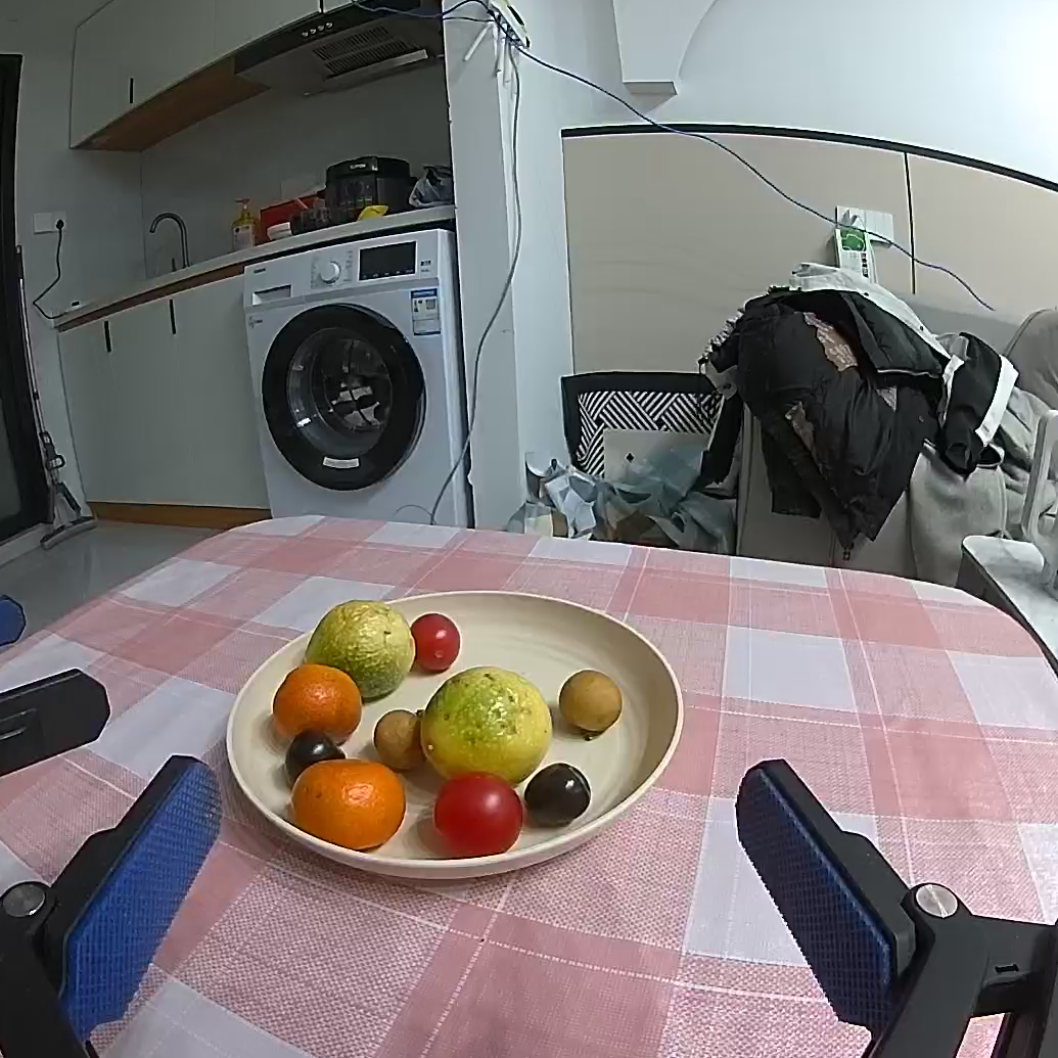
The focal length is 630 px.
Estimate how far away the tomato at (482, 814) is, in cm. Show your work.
True span: about 3.2 cm
Endpoints: (433, 818), (523, 811)
Apparent span = sqrt((523 - 433)^2 + (818 - 811)^2) = 90 px
Depth = focal length * true span / apparent span = 630 * 3.2 / 90 = 22.4 cm
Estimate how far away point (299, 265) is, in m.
1.46
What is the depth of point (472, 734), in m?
0.23
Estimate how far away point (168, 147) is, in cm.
203.7
